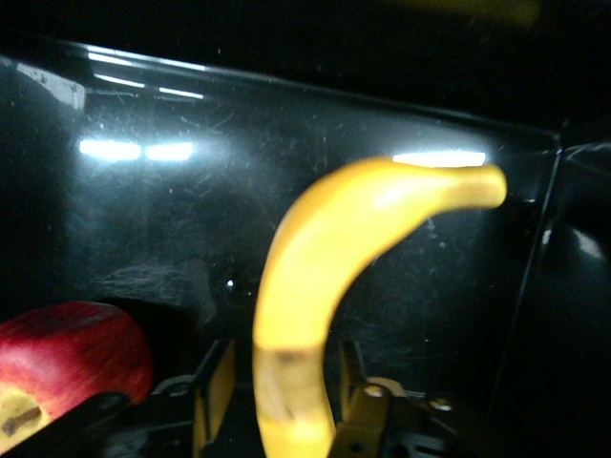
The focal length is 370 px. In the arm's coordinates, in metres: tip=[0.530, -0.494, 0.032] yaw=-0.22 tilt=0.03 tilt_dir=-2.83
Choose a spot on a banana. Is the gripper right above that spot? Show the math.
Banana: pixel (324, 259)
Where the gripper would land: (285, 372)
Gap right in the image: about 0.018 m
Gap up in the image: about 0.053 m
Image right, in the arm's axes = (cos(yaw), sin(yaw)) = (cos(-0.22), sin(-0.22)) = (0.976, -0.218)
Image up, in the arm's axes = (-sin(yaw), cos(yaw)) = (0.218, 0.976)
Move = gap right * image right + gap up * image up = 0.018 * (0.976, -0.218) + 0.053 * (0.218, 0.976) = (0.029, 0.048) m
Target = tip + move = (0.530, -0.494) + (0.029, 0.048) = (0.559, -0.446) m
Distance to move = sqrt(0.029^2 + 0.048^2) = 0.056 m
Lined up (within 0.02 m)? 0.056 >= 0.02, so no
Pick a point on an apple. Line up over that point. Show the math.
Apple: pixel (66, 353)
Where the gripper would land: (285, 372)
Gap right in the image: about -0.083 m
Gap up in the image: about 0.019 m
Image right, in the arm's axes = (cos(yaw), sin(yaw)) = (cos(-0.22), sin(-0.22)) = (0.976, -0.218)
Image up, in the arm's axes = (-sin(yaw), cos(yaw)) = (0.218, 0.976)
Move = gap right * image right + gap up * image up = -0.083 * (0.976, -0.218) + 0.019 * (0.218, 0.976) = (-0.077, 0.037) m
Target = tip + move = (0.530, -0.494) + (-0.077, 0.037) = (0.453, -0.457) m
Distance to move = sqrt((-0.077)^2 + 0.037^2) = 0.085 m
Lined up before the move (within 0.02 m)? 0.085 >= 0.02, so no
